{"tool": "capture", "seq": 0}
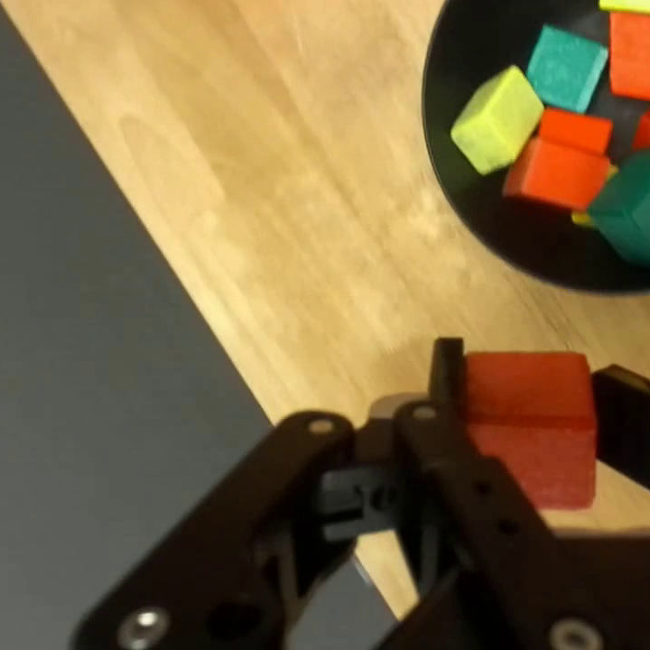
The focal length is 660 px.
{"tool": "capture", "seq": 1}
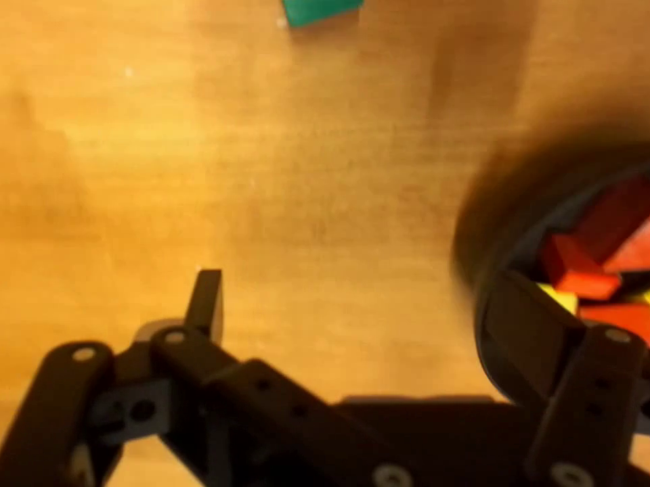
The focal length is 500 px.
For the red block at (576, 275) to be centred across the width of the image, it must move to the left.
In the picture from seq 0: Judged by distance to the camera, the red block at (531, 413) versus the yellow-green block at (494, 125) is closer.
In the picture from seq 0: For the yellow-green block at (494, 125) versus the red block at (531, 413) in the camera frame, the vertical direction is up.
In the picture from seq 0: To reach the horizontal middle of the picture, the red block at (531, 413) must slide left.
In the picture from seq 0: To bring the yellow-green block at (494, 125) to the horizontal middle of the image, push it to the left.
